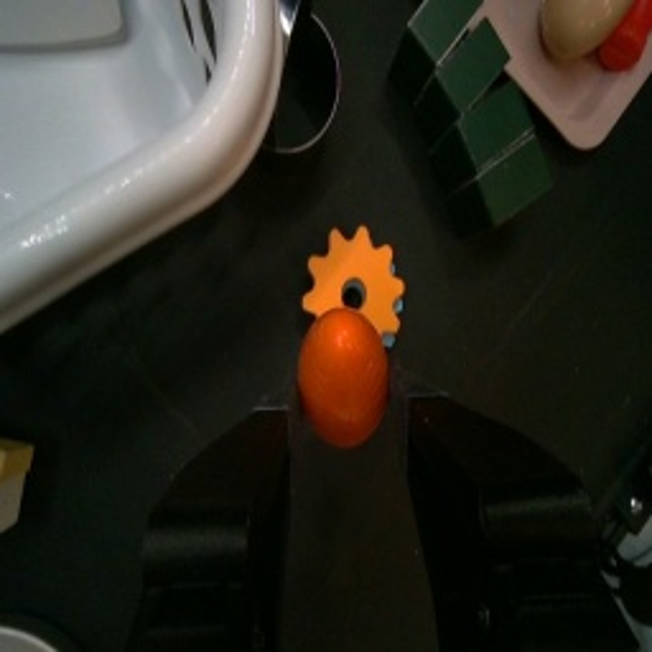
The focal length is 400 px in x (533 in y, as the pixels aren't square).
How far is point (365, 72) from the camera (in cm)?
21.3
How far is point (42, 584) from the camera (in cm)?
20.1
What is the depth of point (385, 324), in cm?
19.8
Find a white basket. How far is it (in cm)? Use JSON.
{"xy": [113, 143], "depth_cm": 20.0}
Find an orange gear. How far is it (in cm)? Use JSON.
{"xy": [355, 263], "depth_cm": 19.6}
